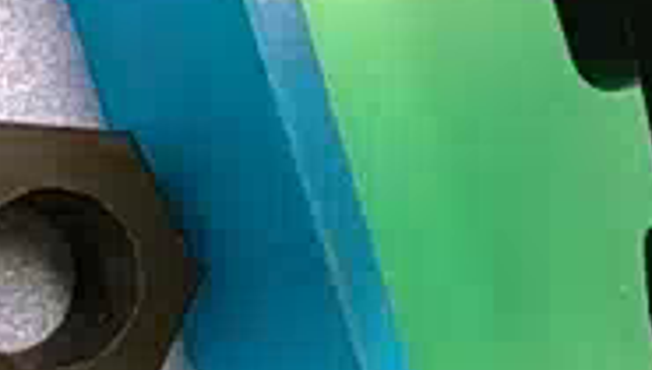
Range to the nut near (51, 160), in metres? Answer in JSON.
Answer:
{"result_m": 0.225}
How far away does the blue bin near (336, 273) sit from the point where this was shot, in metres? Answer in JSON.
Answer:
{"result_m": 0.216}
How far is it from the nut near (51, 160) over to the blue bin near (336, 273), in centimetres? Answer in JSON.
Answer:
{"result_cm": 9.1}
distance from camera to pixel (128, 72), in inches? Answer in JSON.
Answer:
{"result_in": 10.1}
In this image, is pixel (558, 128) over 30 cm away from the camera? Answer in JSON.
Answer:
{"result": true}
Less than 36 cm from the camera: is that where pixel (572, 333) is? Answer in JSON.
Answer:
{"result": false}
